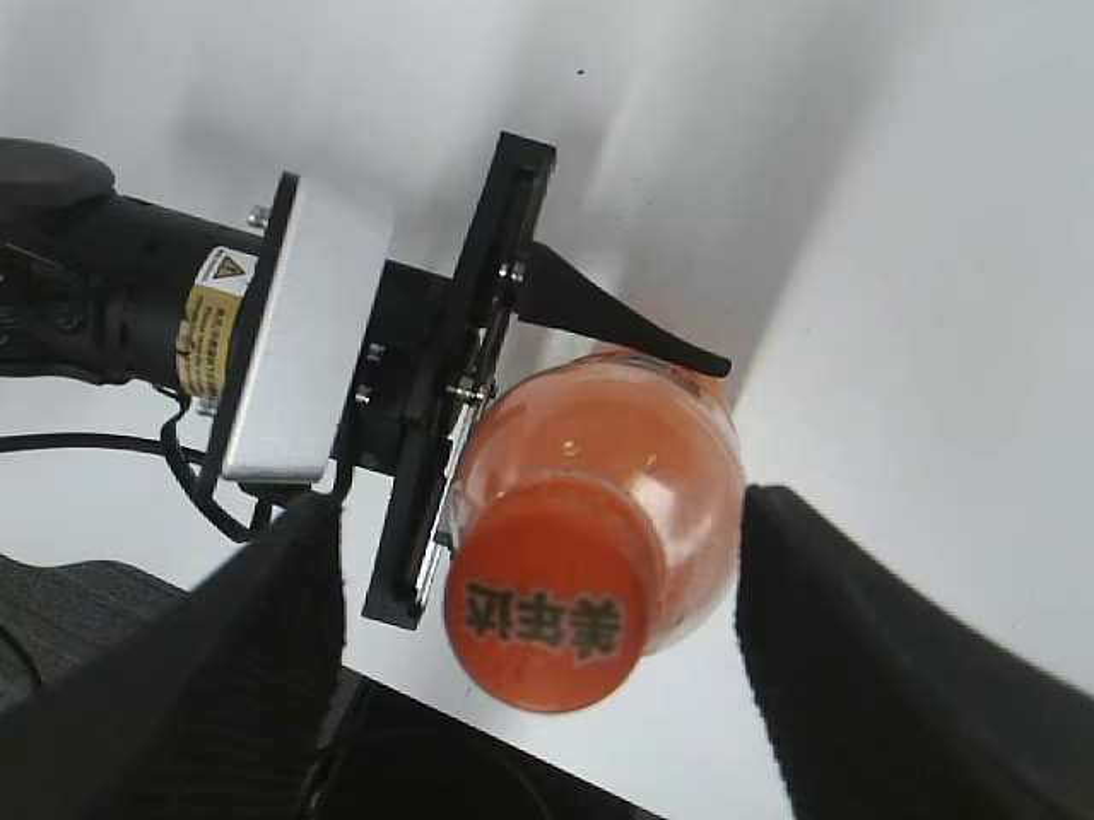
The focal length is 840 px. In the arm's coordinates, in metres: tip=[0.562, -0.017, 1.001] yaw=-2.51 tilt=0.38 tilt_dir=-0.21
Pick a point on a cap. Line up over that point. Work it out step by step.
Cap: at (549, 590)
Spot straight below the gripper: (542, 556)
Gap right in the picture ≈ 0.004 m
Gap up in the picture ≈ -0.002 m
Picture right, in the arm's axes = (cos(yaw), sin(yaw)) = (cos(-2.51), sin(-2.51)) = (-0.807, -0.590)
Picture up, in the arm's axes = (-sin(yaw), cos(yaw)) = (0.590, -0.807)
Move = gap right × picture right + gap up × picture up = 0.004 × (-0.807, -0.590) + (-0.002) × (0.590, -0.807) = (-0.004, -0.001) m
New position = tip + move = (0.562, -0.017) + (-0.004, -0.001) = (0.558, -0.018) m
Length of the move = √((-0.004)² + (-0.001)²) = 0.004 m
Already lined up (within 0.02 m)? 0.004 < 0.02, so yes
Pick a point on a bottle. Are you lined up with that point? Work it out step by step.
Bottle: at (599, 487)
Spot straight below the gripper: (542, 556)
Gap right in the picture ≈ 0.008 m
Gap up in the picture ≈ 0.009 m
Picture right, in the arm's axes = (cos(yaw), sin(yaw)) = (cos(-2.51), sin(-2.51)) = (-0.807, -0.590)
Picture up, in the arm's axes = (-sin(yaw), cos(yaw)) = (0.590, -0.807)
Move = gap right × picture right + gap up × picture up = 0.008 × (-0.807, -0.590) + 0.009 × (0.590, -0.807) = (-0.001, -0.012) m
New position = tip + move = (0.562, -0.017) + (-0.001, -0.012) = (0.561, -0.029) m
Length of the move = √((-0.001)² + (-0.012)²) = 0.012 m
Lined up (within 0.02 m)? 0.012 < 0.02, so yes
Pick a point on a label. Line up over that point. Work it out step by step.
Label: at (217, 291)
Spot straight below the gripper: (542, 556)
Gap right in the picture ≈ -0.122 m
Gap up in the picture ≈ 0.033 m
Picture right, in the arm's axes = (cos(yaw), sin(yaw)) = (cos(-2.51), sin(-2.51)) = (-0.807, -0.590)
Picture up, in the arm's axes = (-sin(yaw), cos(yaw)) = (0.590, -0.807)
Move = gap right × picture right + gap up × picture up = -0.122 × (-0.807, -0.590) + 0.033 × (0.590, -0.807) = (0.118, 0.045) m
New position = tip + move = (0.562, -0.017) + (0.118, 0.045) = (0.680, 0.028) m
Length of the move = √(0.118² + 0.045²) = 0.126 m
Already lined up (within 0.02 m)? 0.126 ≥ 0.02, so no
